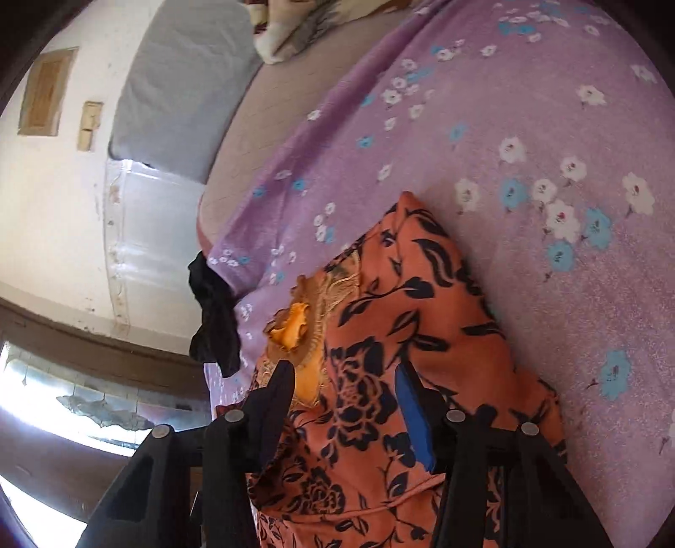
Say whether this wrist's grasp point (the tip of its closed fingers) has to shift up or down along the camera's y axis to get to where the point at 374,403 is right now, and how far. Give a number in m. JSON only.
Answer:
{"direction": "down", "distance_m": 0.030}

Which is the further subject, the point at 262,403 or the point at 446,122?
the point at 446,122

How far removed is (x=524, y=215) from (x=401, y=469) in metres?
0.175

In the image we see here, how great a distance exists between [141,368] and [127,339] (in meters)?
0.176

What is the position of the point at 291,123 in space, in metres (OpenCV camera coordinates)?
(-0.080, -0.274, 0.337)

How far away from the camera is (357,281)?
0.247 m

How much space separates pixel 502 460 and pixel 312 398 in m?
0.244

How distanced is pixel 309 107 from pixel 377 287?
1.026 ft

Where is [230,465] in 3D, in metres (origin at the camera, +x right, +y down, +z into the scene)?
(-0.030, 0.046, 0.055)

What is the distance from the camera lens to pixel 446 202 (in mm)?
183

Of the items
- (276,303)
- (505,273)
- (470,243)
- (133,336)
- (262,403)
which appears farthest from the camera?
(133,336)

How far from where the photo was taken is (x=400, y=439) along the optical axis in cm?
13.8

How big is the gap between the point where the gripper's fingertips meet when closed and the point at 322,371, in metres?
0.147

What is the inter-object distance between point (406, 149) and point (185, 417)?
1.373 m

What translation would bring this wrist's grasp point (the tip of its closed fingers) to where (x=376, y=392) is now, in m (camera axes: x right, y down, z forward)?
(0.020, 0.023, 0.025)

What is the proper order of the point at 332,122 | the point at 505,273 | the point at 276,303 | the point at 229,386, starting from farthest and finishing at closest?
the point at 229,386 → the point at 276,303 → the point at 332,122 → the point at 505,273

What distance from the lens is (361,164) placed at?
11.85 inches

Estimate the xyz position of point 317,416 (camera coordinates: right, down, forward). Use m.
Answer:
(-0.022, 0.107, 0.215)

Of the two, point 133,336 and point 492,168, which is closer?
point 492,168

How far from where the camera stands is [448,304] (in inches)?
5.57

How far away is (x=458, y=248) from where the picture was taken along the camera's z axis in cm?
16.6

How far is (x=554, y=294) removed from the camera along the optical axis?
107 millimetres

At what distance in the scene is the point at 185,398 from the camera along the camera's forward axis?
107.3 centimetres

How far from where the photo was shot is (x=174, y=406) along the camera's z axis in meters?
1.013

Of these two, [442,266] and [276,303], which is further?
[276,303]

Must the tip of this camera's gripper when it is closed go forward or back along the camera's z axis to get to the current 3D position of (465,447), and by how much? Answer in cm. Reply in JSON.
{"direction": "back", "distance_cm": 6.9}

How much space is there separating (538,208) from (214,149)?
610 millimetres
